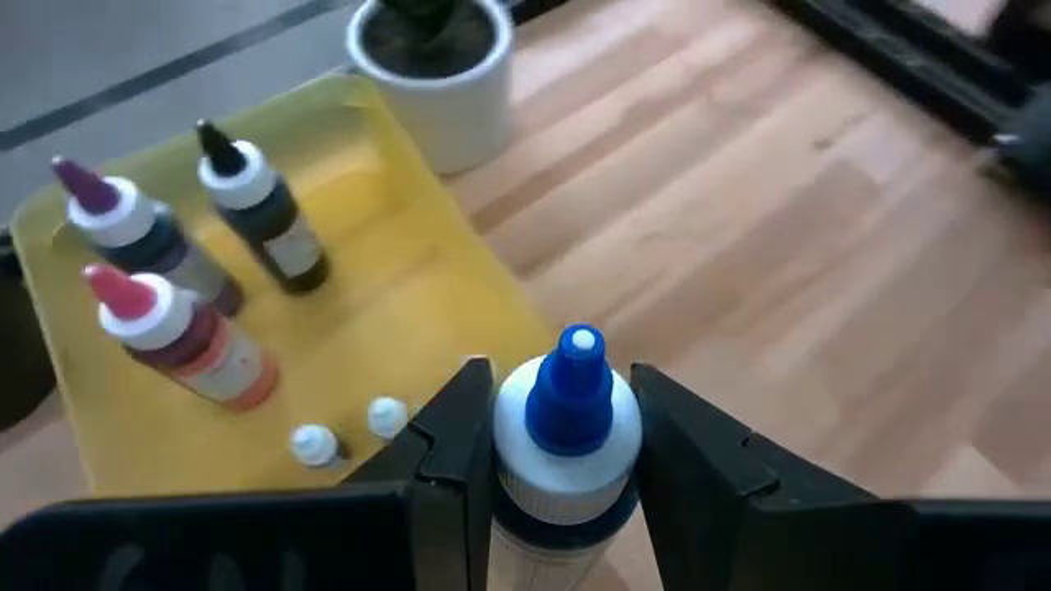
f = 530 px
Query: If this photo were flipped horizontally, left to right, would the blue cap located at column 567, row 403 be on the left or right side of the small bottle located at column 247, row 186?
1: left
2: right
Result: 1
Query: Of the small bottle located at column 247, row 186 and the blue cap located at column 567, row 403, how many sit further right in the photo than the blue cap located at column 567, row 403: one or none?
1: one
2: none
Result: 2
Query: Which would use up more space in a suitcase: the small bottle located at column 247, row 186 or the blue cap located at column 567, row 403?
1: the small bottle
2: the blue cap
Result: 1
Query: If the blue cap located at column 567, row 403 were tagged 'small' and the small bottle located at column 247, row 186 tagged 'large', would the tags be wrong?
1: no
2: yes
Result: 1
